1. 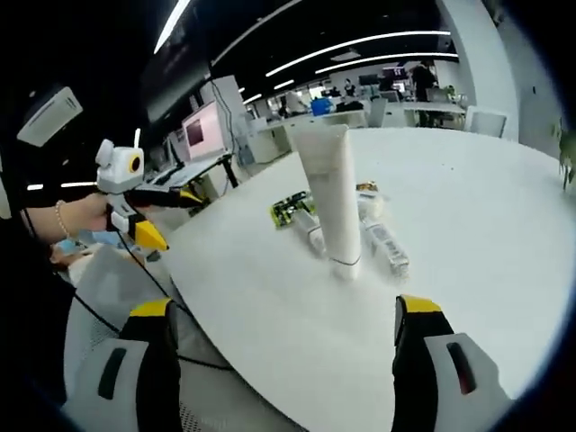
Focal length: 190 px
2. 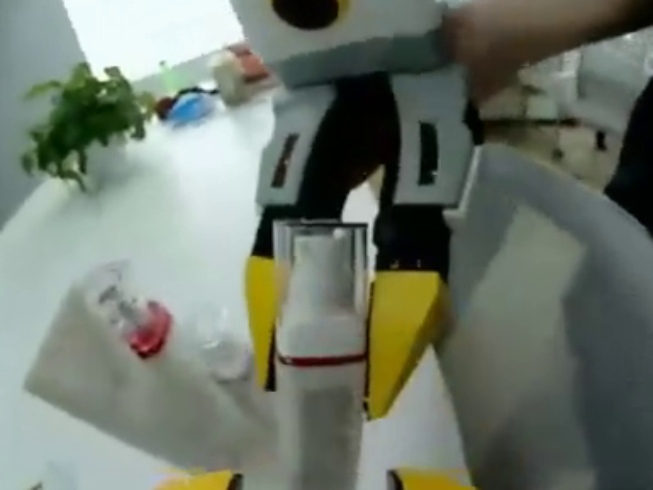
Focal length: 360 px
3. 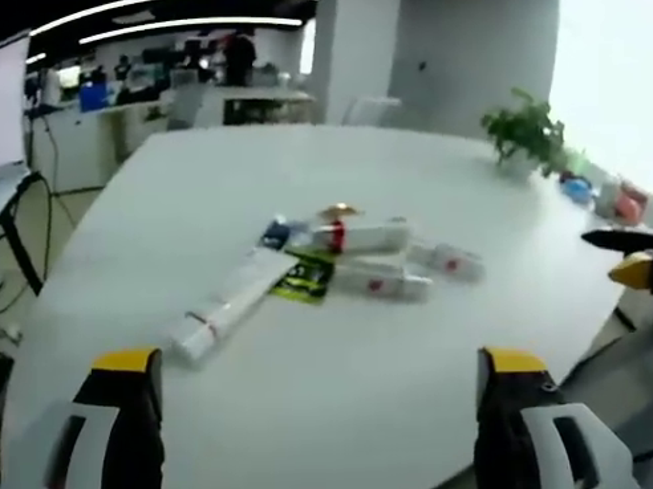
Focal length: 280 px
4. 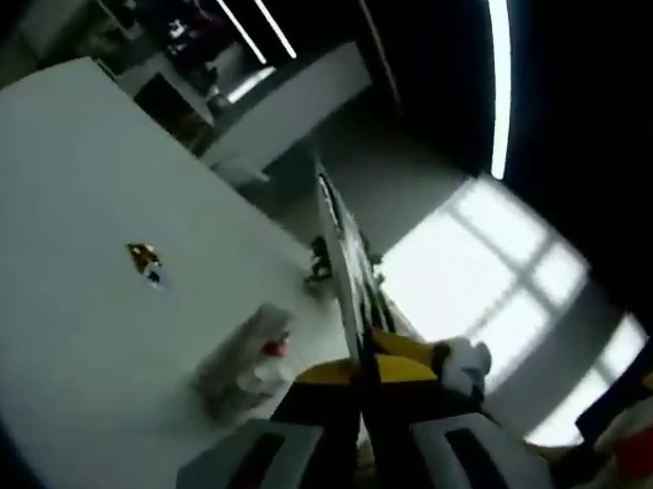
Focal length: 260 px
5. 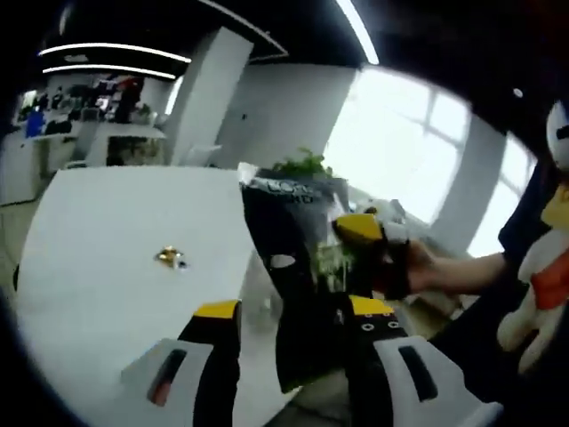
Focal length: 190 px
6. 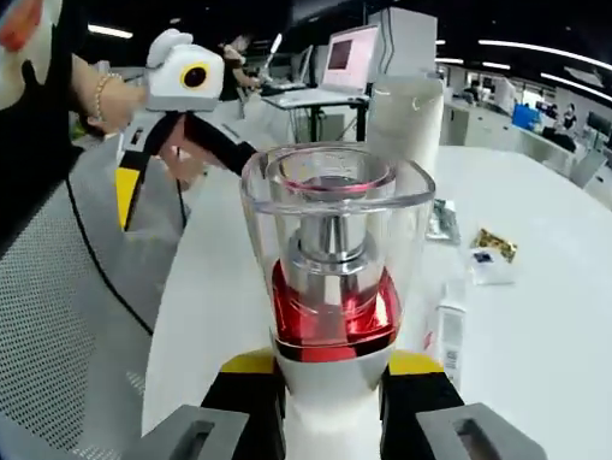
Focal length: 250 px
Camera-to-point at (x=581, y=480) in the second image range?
0.179 m
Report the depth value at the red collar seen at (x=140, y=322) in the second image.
0.191 m
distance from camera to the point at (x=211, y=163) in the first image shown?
0.699 m
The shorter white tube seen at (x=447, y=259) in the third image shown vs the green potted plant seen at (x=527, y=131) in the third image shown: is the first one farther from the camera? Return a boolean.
false
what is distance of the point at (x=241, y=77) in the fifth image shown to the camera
3.137 m
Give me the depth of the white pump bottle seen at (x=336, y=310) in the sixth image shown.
0.066 m
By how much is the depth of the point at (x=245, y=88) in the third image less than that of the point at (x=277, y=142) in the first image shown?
1.018 m
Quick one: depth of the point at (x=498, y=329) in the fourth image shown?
1.934 m
